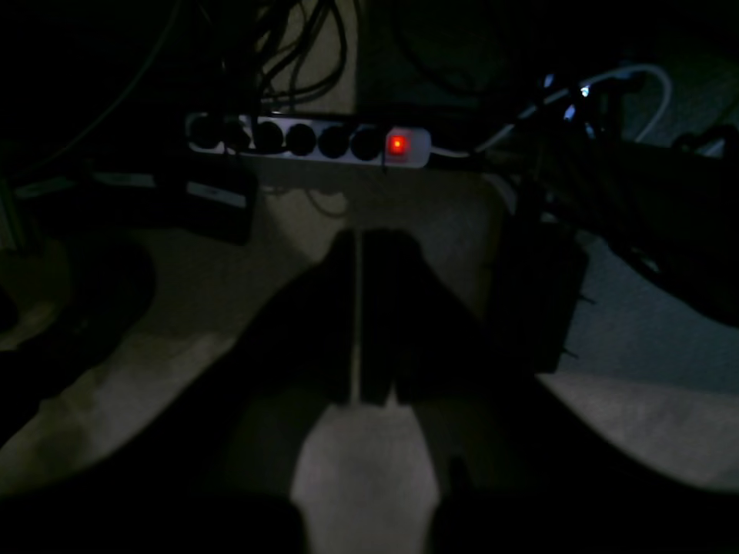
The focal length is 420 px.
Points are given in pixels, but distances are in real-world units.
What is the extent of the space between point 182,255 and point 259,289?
0.145 meters

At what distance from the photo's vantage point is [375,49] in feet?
1.822

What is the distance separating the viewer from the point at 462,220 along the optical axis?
63.7 cm

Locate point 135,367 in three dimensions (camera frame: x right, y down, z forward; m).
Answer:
(-0.465, 0.180, 0.826)

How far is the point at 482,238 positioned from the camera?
64.4 cm

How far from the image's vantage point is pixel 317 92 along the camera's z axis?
0.583 m

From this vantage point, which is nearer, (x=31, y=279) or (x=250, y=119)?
(x=250, y=119)

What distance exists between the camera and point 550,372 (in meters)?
0.687

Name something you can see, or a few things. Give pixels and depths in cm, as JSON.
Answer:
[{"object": "lit power strip", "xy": [308, 140], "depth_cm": 52.9}]

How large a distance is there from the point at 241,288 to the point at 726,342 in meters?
0.810

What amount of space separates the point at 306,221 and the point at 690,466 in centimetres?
82.9

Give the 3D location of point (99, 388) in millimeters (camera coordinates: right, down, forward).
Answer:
(-558, 230, 859)

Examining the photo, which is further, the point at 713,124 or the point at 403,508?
the point at 403,508

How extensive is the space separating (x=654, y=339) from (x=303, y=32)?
2.342ft

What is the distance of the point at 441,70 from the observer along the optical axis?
21.83 inches

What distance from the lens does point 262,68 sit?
1.861 feet

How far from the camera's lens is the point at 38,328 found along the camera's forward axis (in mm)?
786
